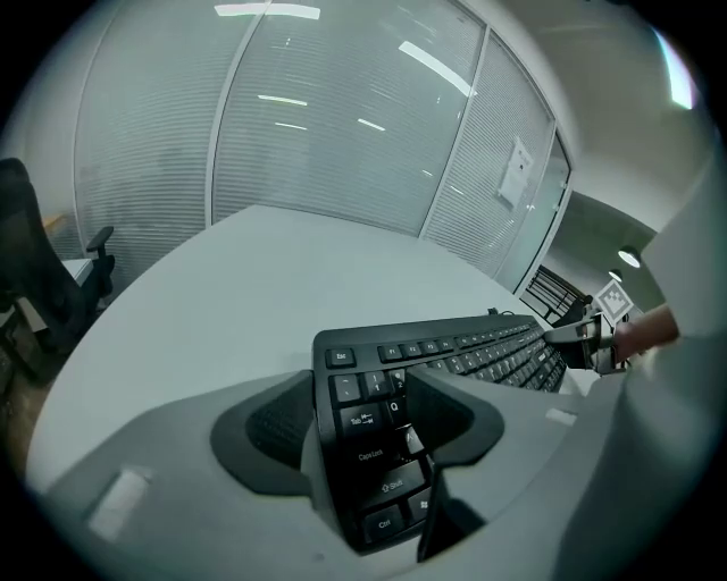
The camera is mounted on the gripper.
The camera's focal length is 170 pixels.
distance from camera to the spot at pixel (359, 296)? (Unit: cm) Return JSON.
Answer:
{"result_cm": 27.5}
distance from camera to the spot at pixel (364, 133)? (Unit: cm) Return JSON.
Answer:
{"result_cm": 56.9}
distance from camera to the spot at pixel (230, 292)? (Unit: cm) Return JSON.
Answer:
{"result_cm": 19.6}
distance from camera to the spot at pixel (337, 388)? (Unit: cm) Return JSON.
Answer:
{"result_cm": 9.3}
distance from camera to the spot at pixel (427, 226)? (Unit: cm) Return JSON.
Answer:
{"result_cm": 92.8}
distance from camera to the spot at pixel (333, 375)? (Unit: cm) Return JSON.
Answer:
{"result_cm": 9.7}
